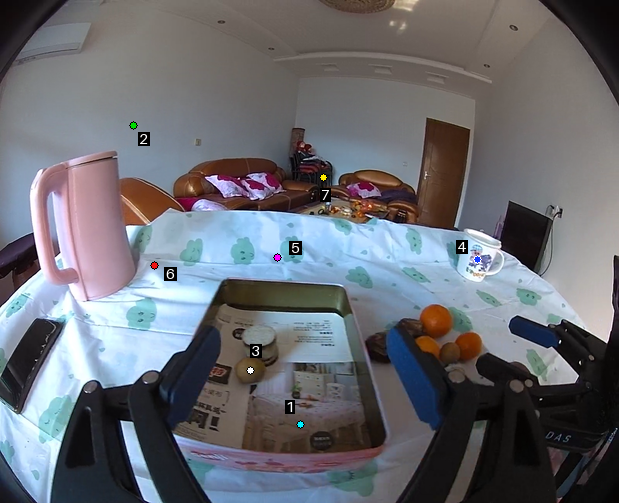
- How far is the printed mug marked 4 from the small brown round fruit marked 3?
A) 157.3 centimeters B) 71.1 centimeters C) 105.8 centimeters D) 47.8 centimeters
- D)
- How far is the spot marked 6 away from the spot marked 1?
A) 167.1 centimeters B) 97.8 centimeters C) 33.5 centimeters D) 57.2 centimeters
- C)
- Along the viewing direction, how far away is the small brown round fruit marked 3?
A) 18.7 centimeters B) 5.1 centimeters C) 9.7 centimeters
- A)
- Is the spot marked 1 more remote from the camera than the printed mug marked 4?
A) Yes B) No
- B)
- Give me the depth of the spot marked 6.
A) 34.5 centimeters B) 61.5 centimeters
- A)
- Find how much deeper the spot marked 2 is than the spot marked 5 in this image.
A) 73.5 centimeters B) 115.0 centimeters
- B)
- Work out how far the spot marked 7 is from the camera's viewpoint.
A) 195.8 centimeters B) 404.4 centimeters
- B)
